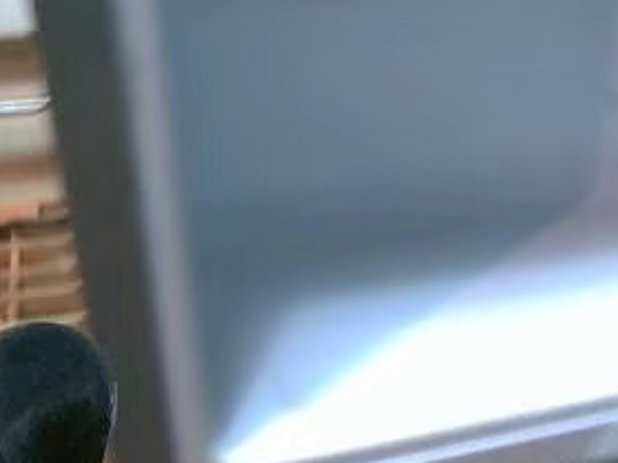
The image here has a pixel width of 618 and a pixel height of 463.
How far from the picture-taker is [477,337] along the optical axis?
40.8cm

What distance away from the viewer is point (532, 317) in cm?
42.2

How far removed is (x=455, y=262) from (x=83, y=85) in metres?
0.268

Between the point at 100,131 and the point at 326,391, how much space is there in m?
0.158

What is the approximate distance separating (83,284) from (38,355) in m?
0.195

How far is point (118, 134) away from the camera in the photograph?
0.258 m

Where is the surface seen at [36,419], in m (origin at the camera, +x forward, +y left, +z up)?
(0.079, 0.024, -0.017)

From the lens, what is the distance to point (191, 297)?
285 millimetres

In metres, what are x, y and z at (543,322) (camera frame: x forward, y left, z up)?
(0.420, -0.111, -0.043)

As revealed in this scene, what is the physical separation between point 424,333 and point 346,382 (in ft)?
0.179

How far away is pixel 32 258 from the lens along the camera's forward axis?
23.44 inches

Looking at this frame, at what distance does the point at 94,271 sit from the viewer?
27.5 cm

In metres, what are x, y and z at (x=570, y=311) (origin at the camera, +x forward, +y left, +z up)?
(0.428, -0.126, -0.039)

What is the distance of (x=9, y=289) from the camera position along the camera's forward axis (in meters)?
0.548

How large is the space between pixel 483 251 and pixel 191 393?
23.7 cm

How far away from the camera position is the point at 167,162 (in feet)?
0.874

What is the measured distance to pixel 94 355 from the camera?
0.098 meters
